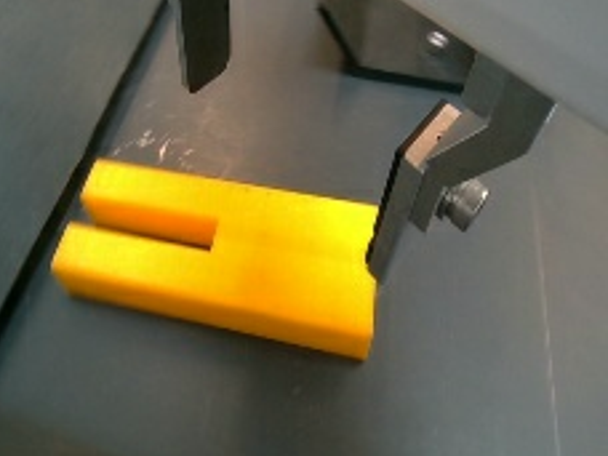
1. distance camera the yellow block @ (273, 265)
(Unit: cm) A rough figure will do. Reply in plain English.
Seen from the camera, the yellow block @ (273, 265) lies at a depth of 19 centimetres.
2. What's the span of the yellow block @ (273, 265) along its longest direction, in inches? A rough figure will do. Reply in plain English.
The length of the yellow block @ (273, 265) is about 6 inches.
